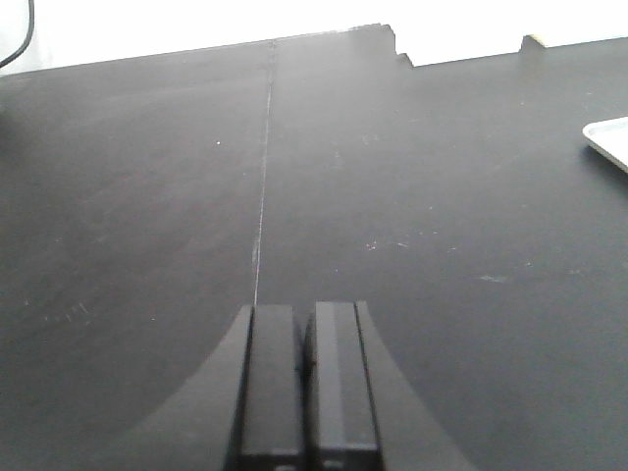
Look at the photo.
Q: Give the 3D distance separating pixel (232, 363) and pixel (388, 224). Roughly is fine. Don't use digits.
A: Eleven inches
Q: Can you tell me which is farther away, pixel (480, 381) or pixel (388, 224)?
A: Pixel (388, 224)
Q: Of the two, pixel (351, 284) and pixel (325, 376), which is closest to the camera?
A: Pixel (325, 376)
Q: Which is the more faraway one, pixel (232, 363) or pixel (498, 309)?
A: Pixel (498, 309)
Q: What is the true 3D distance from pixel (351, 284) to pixel (480, 381)? Roughly is fine. Don't use digits.
A: Four inches
Q: distance camera pixel (306, 109)
Roughly is fine. Don't use digits.
A: Twenty-one inches
